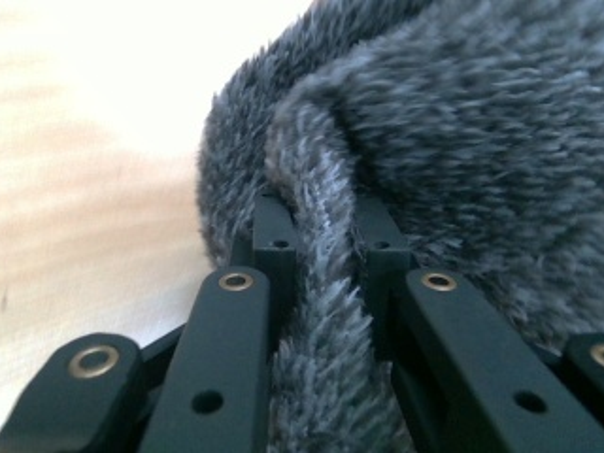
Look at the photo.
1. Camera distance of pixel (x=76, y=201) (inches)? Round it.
7 inches
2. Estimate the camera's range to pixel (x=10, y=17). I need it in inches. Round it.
10 inches
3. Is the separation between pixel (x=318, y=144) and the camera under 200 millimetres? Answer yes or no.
Yes
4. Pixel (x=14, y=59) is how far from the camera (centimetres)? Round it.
24 centimetres
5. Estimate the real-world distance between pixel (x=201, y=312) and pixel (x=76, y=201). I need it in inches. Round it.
6 inches
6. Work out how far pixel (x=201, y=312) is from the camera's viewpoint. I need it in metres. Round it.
0.07 metres
